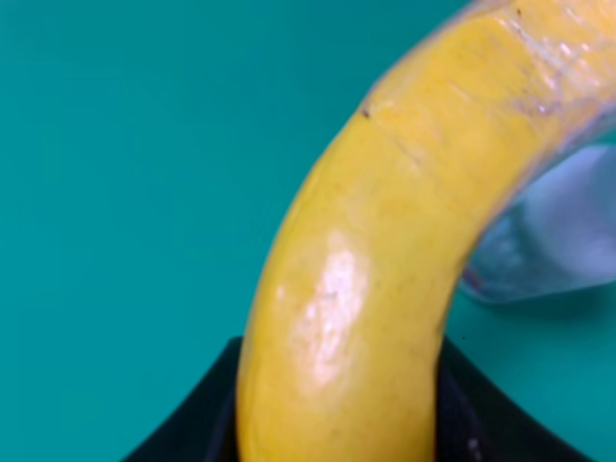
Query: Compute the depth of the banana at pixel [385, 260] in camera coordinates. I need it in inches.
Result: 3.2
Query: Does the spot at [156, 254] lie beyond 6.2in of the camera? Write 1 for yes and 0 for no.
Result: 1
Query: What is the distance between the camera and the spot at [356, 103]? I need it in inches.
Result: 13.6
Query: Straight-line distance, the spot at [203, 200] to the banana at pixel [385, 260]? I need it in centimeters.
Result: 24.5
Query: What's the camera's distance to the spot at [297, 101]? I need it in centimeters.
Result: 33.8
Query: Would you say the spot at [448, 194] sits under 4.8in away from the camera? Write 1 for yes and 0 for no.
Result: 1
